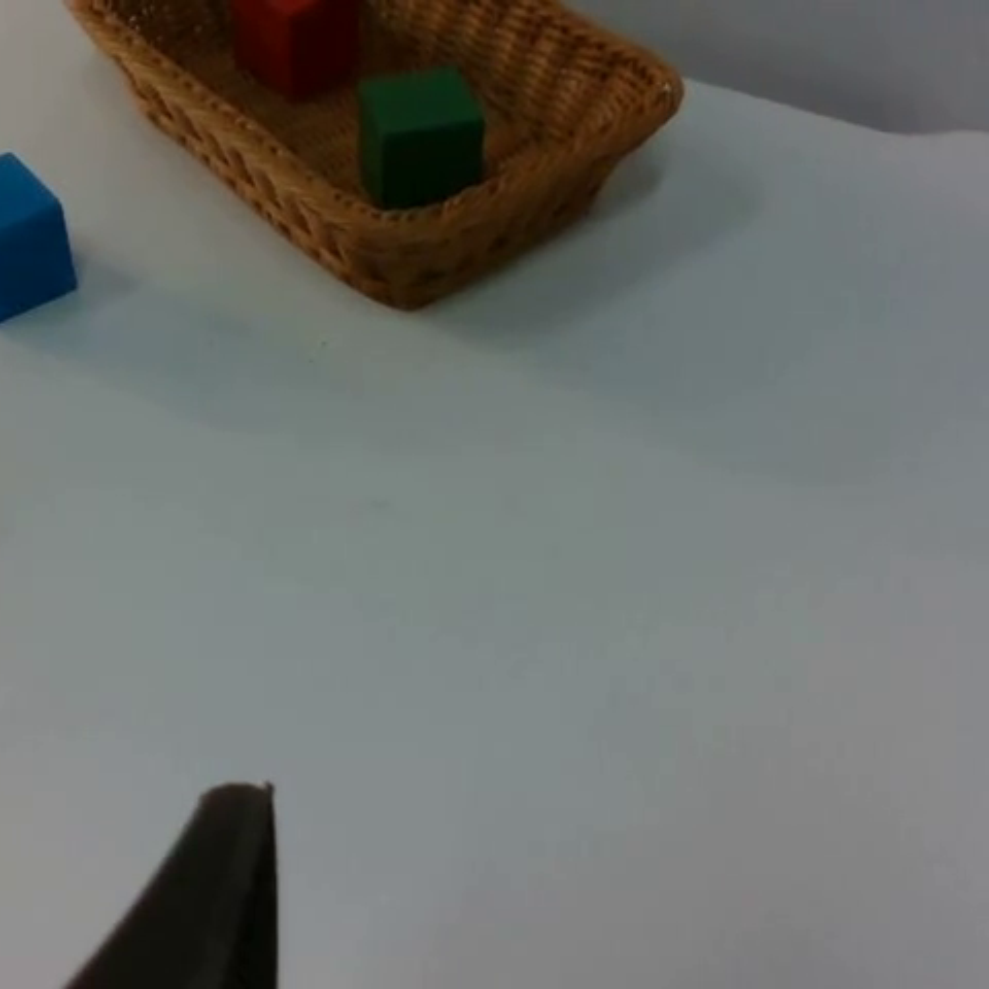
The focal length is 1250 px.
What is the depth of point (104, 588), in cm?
48.6
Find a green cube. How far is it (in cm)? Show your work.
Location: (423, 122)
Endpoints: (358, 144), (483, 132)
Size in pixels = sqrt((483 - 358)**2 + (144 - 132)**2) = 126 px
Actual size ~ 6.2 cm
Depth = focal length * actual size / size in pixels = 1250 * 6.2 / 126 = 61.5 cm
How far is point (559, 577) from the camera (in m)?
0.488
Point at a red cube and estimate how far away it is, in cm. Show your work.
Location: (295, 42)
Endpoints: (235, 50), (357, 50)
Size in pixels = 357 - 235 = 122 px
Actual size ~ 6.7 cm
Depth = focal length * actual size / size in pixels = 1250 * 6.7 / 122 = 68.6 cm
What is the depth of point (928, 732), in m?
0.444
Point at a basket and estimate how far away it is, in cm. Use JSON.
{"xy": [573, 97], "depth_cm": 63.9}
